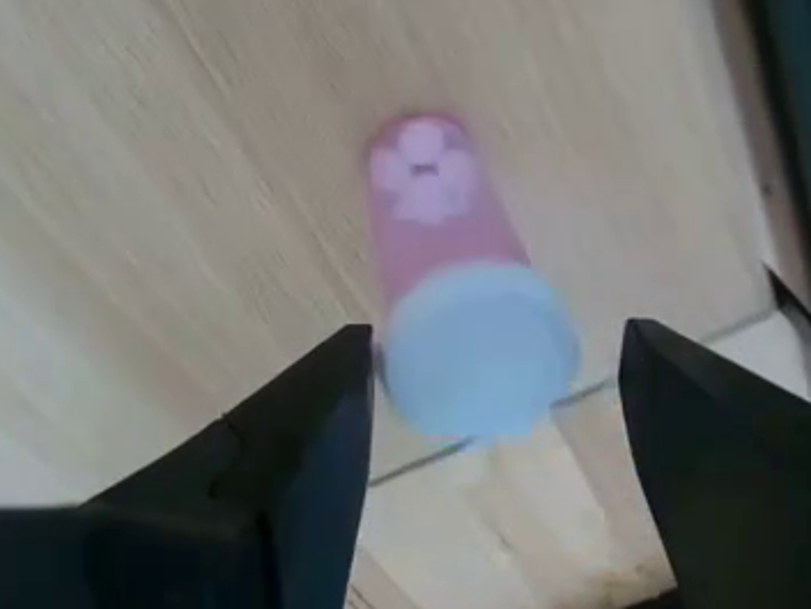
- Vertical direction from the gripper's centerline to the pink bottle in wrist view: up
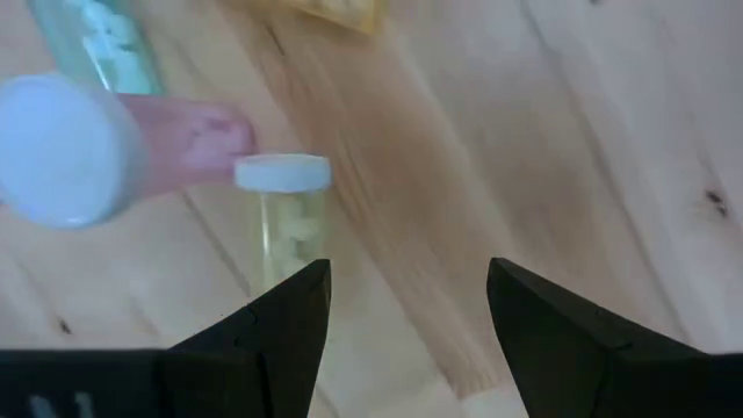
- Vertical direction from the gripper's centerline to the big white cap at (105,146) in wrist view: up
